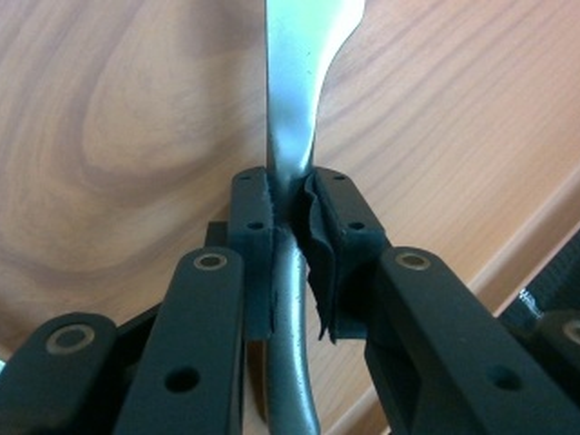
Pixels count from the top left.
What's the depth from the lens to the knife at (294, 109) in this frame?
about 96 mm
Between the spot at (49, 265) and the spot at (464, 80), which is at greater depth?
the spot at (464, 80)
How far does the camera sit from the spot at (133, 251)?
about 111 mm
